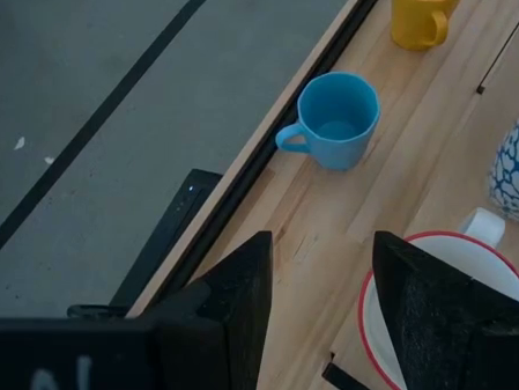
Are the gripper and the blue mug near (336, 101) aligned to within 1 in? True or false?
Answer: false
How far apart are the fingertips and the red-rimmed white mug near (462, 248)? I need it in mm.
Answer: 109 mm.
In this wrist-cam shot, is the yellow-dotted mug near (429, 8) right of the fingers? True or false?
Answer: true
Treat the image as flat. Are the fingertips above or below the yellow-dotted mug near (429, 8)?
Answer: In the image, the fingertips are below the yellow-dotted mug near (429, 8).
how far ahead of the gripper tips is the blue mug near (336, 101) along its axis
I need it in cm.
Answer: 36.2 cm ahead.
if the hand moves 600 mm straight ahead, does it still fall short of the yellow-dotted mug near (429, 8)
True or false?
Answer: false
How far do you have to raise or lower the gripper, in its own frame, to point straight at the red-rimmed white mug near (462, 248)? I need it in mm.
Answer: Shift 38 mm down.
